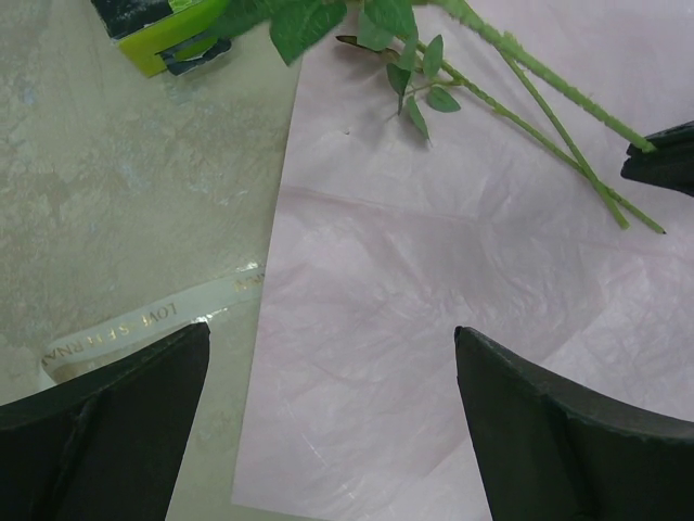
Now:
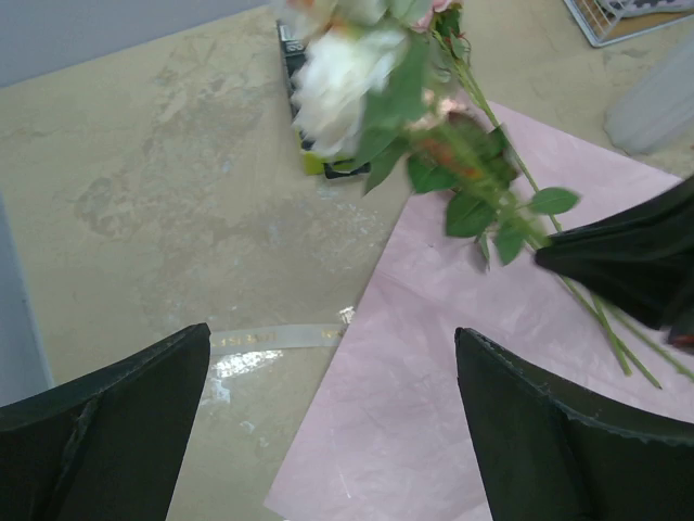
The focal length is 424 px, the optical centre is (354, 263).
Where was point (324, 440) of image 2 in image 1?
[278, 413]
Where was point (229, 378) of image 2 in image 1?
hidden
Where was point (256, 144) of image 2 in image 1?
[60, 50]
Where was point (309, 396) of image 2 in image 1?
[244, 368]
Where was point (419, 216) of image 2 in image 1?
[320, 96]
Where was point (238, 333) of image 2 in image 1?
[127, 318]
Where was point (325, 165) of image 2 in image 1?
[163, 55]
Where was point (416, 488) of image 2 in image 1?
[402, 433]
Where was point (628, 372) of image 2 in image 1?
[624, 225]
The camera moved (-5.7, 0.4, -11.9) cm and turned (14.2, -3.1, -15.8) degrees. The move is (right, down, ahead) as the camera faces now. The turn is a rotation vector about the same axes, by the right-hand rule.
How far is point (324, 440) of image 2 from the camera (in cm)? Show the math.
In image 1: (278, 413)
Lens distortion: small
With the camera's turn undone = (278, 413) rotated by (-14.2, 3.1, 15.8) degrees = (236, 513)
Disparity in x = 236 - 324 = -88 px
Pixels from centre = 236 - 354 = -118 px
Depth = (focal length × move right - pixels from centre × move ahead) / disparity = (424 × (-5.7) - (-118) × (-11.9)) / (-88) = (-2416.8 - 1404.2) / (-88) = -3821 / (-88) = 43.4 cm
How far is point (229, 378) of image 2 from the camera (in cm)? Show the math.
In image 1: hidden, so can't triangulate
Depth by eye ≈ 44.2 cm
